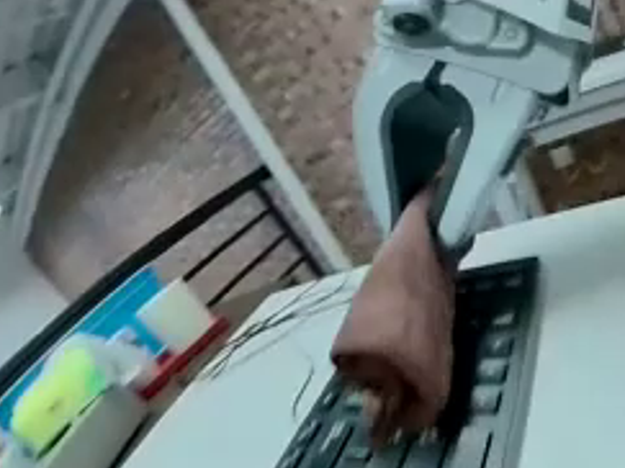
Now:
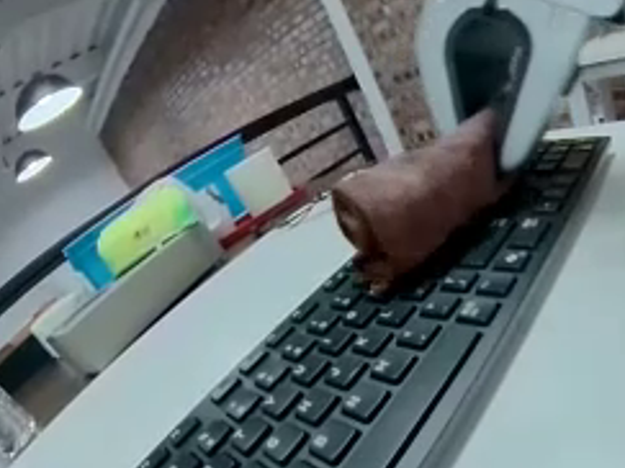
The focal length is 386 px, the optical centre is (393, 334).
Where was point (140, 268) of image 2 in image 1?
[63, 443]
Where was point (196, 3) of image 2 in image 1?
[104, 108]
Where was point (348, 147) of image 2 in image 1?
[273, 234]
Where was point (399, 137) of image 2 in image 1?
[322, 217]
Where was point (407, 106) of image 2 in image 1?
[325, 186]
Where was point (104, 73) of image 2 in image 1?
[21, 185]
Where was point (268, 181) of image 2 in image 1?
[185, 314]
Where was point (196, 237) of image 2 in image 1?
[113, 399]
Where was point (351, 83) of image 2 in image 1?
[263, 172]
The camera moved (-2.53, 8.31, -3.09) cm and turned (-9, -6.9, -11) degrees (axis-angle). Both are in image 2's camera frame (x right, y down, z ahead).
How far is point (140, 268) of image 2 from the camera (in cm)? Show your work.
Same point in image 1: (63, 443)
Lens distortion: too large to triangulate
Depth by eye: about 42.4 cm
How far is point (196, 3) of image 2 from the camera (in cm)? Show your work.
Same point in image 1: (104, 108)
Lens distortion: too large to triangulate
Depth by eye: about 226.6 cm
